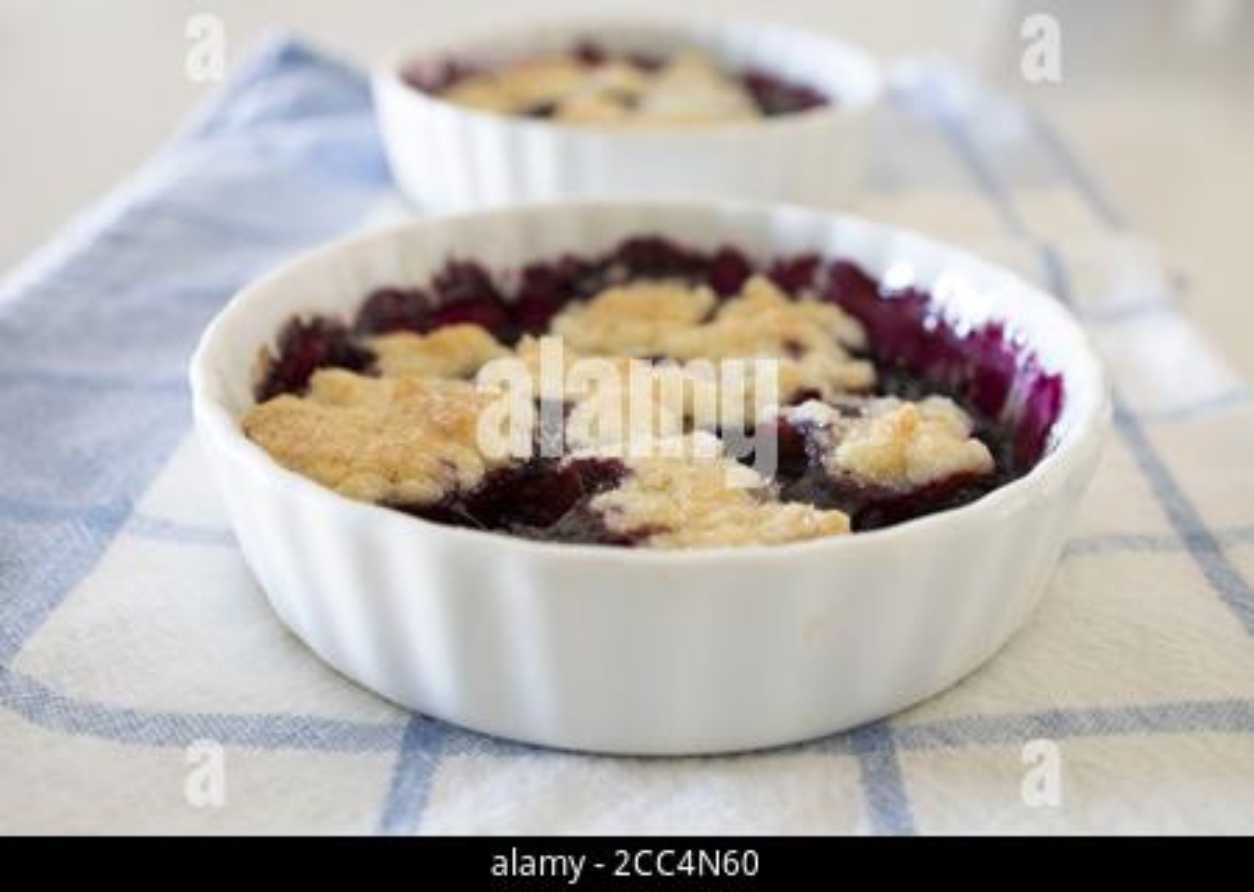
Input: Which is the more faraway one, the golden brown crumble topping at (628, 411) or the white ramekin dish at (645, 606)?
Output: The golden brown crumble topping is further.
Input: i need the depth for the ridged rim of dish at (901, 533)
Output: Roughly 0.314 meters.
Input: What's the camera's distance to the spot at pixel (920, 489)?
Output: 0.352 meters, roughly.
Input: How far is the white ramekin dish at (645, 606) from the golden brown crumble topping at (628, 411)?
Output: 0.065 meters or so.
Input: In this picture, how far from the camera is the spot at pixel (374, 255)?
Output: Around 0.404 meters.
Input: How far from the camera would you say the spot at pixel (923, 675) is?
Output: Close to 0.331 meters.
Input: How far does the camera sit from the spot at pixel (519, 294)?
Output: 0.416 meters or so.
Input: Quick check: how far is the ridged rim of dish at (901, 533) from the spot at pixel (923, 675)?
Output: It comes to 0.026 meters.
